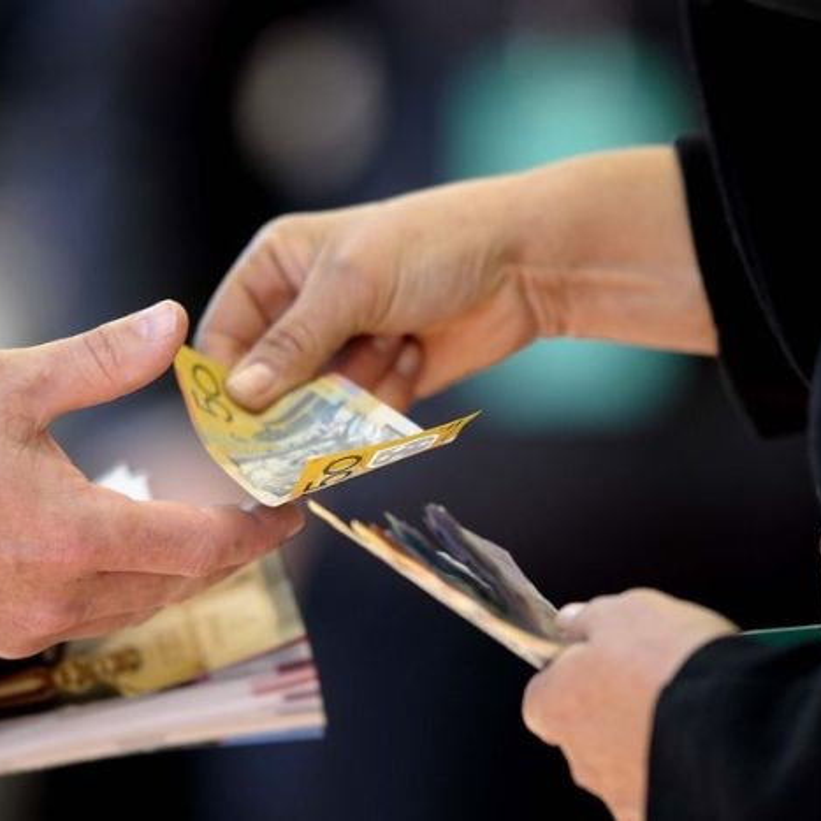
Input: How far from the camera would you say the australian fifty dollar note seen at [301, 431] is?
Output: 859 mm
